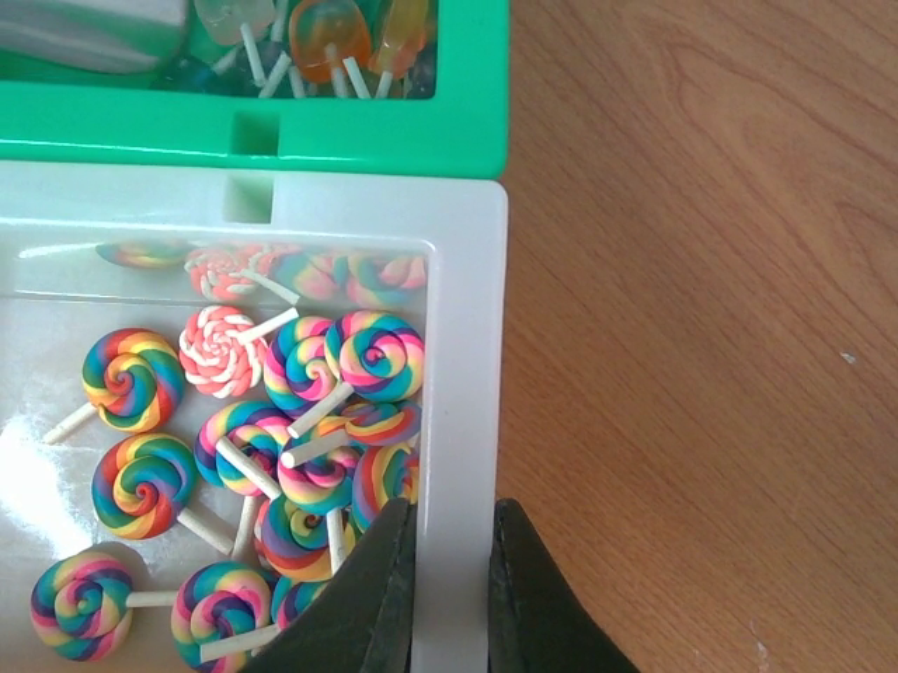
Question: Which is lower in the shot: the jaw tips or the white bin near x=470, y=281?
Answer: The jaw tips.

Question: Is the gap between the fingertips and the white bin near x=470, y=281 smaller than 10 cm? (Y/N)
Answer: Y.

